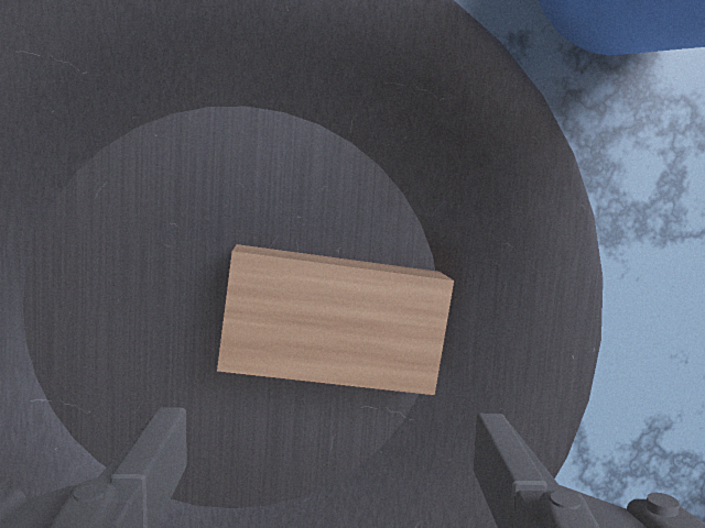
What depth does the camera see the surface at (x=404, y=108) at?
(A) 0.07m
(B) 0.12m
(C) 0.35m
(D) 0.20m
D
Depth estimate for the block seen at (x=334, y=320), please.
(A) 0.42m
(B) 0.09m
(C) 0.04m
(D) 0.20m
D
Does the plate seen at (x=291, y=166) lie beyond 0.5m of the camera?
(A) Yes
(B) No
B
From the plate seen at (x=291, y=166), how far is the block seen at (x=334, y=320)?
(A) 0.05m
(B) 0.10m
A
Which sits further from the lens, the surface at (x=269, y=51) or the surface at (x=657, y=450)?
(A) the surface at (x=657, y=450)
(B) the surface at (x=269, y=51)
A
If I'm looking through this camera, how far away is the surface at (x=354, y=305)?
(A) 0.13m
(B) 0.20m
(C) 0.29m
B
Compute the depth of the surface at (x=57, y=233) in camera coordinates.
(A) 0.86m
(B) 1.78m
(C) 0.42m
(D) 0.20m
D
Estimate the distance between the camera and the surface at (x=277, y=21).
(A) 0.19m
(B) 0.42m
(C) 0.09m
A
